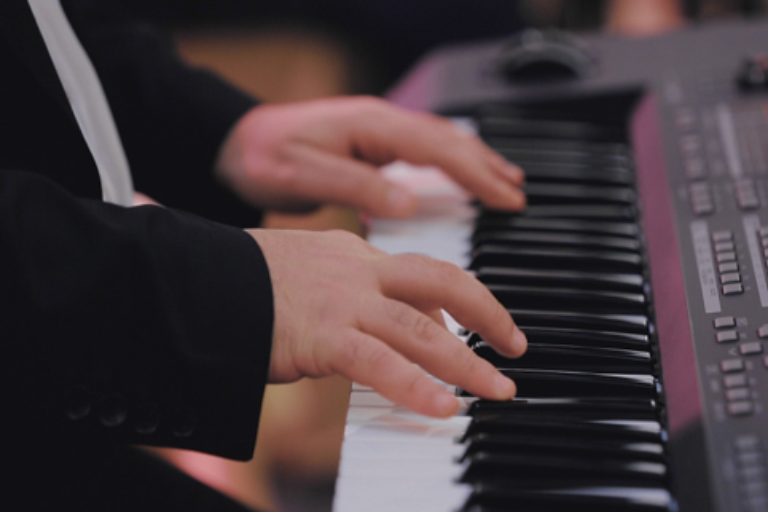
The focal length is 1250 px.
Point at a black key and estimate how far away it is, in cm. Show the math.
Pixel: (576, 500)
Edges: (467, 498), (674, 503)
Apparent size = sqrt((674 - 467)^2 + (503 - 498)^2) = 207 px
Physical size ≈ 8.6 cm
Depth = focal length * physical size / apparent size = 1250 * 8.6 / 207 = 51.9 cm
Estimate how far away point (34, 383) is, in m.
0.53
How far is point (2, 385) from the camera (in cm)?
52.7
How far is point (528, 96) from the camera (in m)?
0.75
